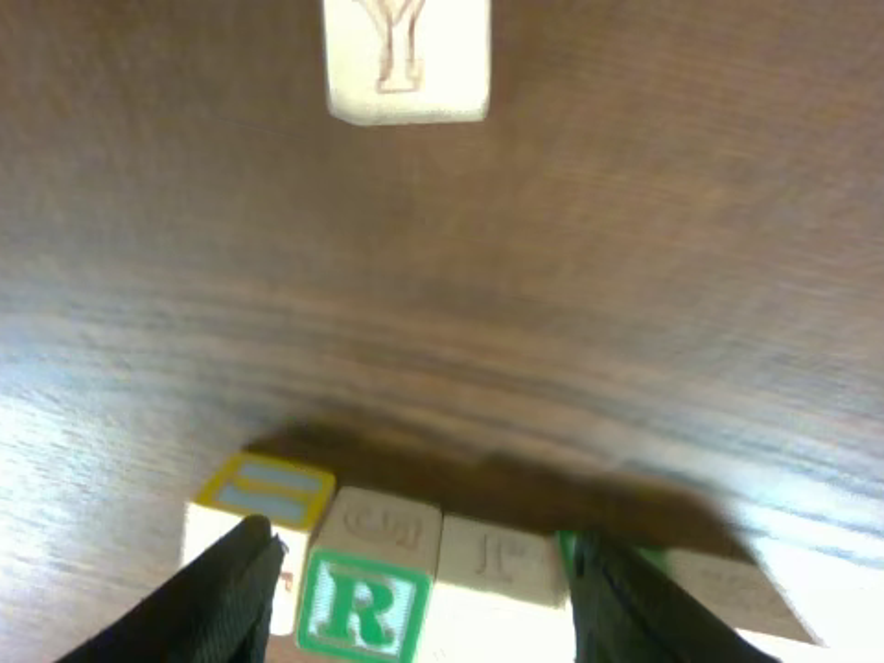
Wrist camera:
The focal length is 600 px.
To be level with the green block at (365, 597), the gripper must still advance 0.030 m.
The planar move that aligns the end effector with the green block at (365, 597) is 0.013 m to the left and 0.045 m down.
